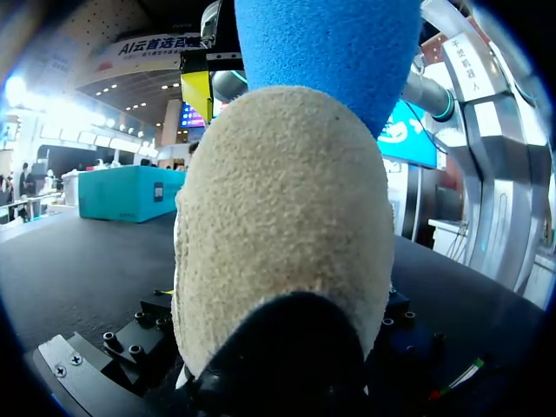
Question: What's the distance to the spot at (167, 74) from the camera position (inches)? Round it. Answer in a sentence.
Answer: The camera is separated from the spot at (167, 74) by 143 inches.

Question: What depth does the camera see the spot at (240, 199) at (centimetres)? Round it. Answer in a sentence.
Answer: The spot at (240, 199) sits 5 centimetres from the camera.

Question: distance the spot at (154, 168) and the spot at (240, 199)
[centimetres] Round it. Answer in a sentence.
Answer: The direct distance between the spot at (154, 168) and the spot at (240, 199) works out to 49 centimetres.

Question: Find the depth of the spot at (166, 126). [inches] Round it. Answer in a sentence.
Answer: The distance from the camera to the spot at (166, 126) is 172 inches.

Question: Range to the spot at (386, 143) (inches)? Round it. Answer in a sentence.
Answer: The camera sees the spot at (386, 143) at a depth of 53 inches.

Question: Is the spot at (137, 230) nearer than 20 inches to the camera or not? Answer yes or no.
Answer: Yes.

